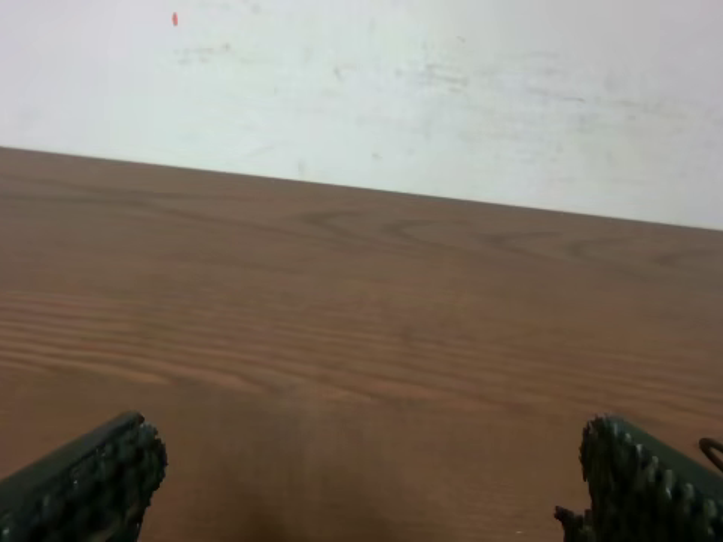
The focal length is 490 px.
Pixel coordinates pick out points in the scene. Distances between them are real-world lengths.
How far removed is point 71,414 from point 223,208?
284mm

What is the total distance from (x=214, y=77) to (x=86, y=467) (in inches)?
21.60

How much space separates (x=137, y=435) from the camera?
0.087m

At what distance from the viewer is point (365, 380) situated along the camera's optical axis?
0.333 metres

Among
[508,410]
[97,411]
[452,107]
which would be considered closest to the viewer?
[97,411]

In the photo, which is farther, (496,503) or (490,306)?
(490,306)

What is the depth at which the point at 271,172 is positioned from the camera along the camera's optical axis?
0.605 meters

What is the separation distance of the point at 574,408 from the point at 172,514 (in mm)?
256

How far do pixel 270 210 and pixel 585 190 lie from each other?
1.290 feet

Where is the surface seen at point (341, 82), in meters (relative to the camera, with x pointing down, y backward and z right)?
(-0.212, -0.548, -0.022)

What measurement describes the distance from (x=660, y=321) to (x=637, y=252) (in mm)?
139

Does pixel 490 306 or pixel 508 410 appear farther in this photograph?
pixel 490 306

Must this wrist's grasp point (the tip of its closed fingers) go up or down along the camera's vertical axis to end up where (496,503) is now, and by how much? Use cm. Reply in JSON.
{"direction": "down", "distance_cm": 9.4}

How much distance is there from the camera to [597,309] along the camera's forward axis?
435mm

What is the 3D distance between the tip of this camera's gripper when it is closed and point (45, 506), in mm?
53

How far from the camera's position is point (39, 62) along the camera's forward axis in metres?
0.542

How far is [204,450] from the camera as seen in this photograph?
0.902ft

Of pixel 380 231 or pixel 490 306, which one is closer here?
pixel 490 306

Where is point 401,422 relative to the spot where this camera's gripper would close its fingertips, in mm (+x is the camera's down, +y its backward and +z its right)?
(61, -210, 24)

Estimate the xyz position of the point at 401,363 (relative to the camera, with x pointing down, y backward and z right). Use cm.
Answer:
(6.6, -35.1, 2.9)

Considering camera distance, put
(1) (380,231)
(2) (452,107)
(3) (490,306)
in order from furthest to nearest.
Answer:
(2) (452,107), (1) (380,231), (3) (490,306)

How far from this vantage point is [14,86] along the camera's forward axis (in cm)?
55.6

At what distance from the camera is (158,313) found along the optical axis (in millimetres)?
370

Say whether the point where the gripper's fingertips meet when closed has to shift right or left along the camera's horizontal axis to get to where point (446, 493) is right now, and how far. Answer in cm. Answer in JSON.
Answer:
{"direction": "right", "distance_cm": 4.5}

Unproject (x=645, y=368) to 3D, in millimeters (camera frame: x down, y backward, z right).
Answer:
(76, -372, 221)

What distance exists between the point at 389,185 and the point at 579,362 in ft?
1.075

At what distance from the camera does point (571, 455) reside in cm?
29.6
